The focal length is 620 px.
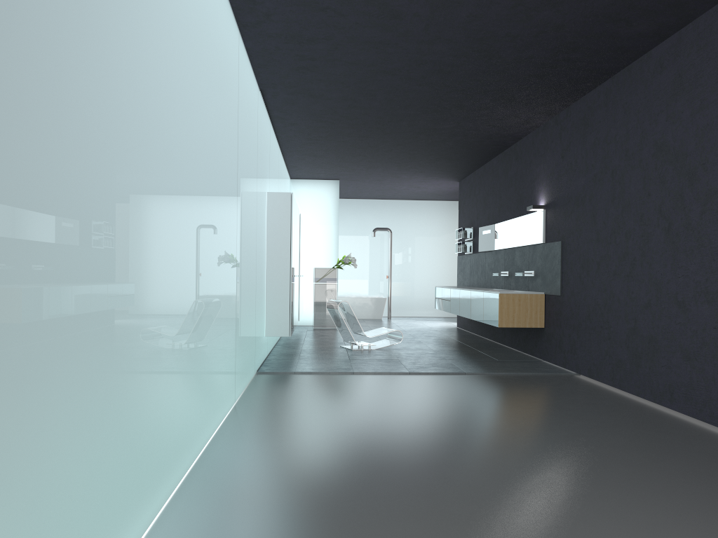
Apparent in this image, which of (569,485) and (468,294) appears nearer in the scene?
(569,485)

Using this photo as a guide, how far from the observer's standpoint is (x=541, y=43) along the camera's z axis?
657cm

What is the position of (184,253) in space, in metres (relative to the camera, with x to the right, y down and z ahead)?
(-1.11, -0.19, 3.96)

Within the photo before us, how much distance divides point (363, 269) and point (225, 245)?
1441 centimetres

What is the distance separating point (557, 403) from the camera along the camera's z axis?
260 inches

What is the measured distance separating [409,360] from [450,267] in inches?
424

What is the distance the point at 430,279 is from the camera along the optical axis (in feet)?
65.8

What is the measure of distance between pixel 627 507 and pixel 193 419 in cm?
281

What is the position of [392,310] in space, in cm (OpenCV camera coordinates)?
(107, 91, 2000)

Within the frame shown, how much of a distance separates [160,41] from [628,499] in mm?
3755

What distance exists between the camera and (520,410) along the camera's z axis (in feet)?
20.3

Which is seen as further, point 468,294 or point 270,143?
point 468,294

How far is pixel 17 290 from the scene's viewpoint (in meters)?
1.80

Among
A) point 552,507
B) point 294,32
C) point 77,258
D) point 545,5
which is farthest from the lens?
point 294,32

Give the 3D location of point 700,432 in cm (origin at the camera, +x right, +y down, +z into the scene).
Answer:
(297, 131, 541)

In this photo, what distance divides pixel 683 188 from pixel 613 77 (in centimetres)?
218

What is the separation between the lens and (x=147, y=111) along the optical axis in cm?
309

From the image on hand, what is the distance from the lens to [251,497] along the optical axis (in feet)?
12.1

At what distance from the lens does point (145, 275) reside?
10.1 feet

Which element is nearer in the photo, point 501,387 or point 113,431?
point 113,431

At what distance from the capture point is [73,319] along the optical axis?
7.25ft

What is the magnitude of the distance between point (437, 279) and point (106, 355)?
1790cm

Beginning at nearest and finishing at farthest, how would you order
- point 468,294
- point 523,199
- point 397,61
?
point 397,61
point 523,199
point 468,294
